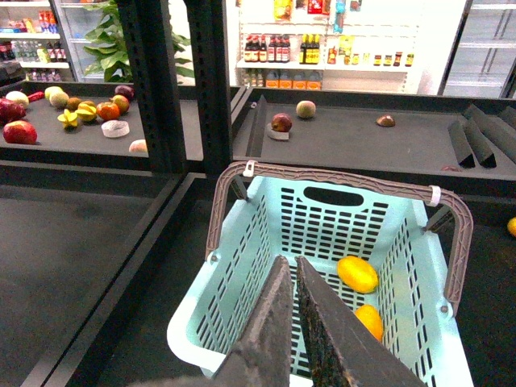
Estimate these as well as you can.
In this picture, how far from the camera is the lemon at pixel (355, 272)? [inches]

23 in

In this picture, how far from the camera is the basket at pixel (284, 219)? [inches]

25 in

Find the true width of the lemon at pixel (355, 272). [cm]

5 cm

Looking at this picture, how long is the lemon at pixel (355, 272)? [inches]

3 in

